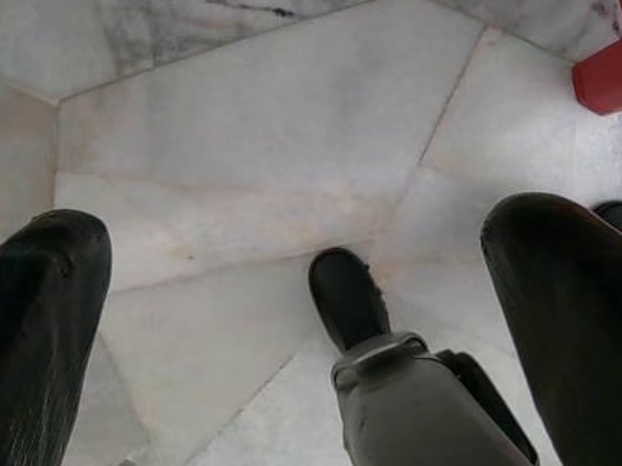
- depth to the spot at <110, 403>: 0.67 meters
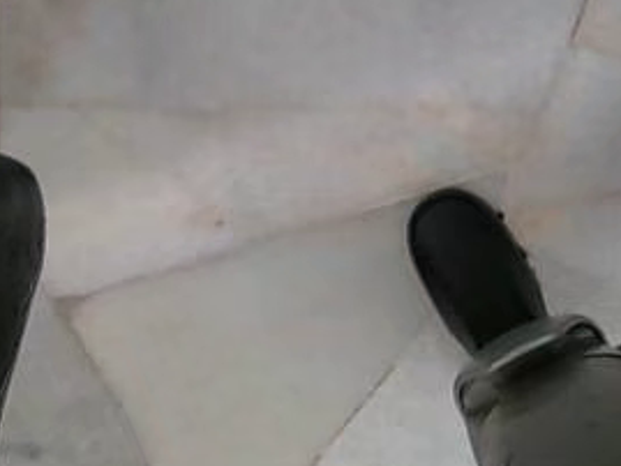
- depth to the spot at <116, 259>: 0.68 meters
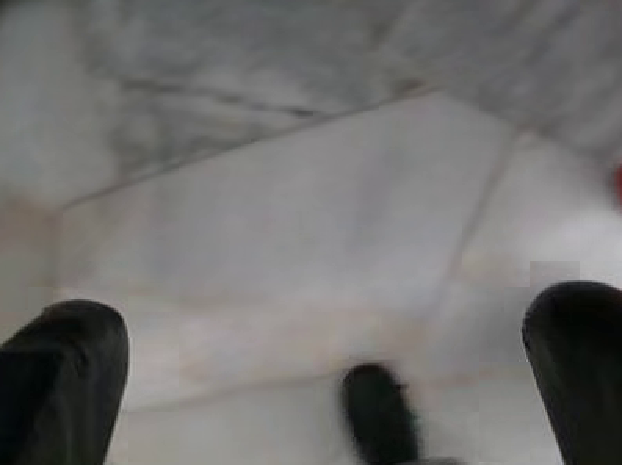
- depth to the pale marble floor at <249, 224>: 0.65 meters
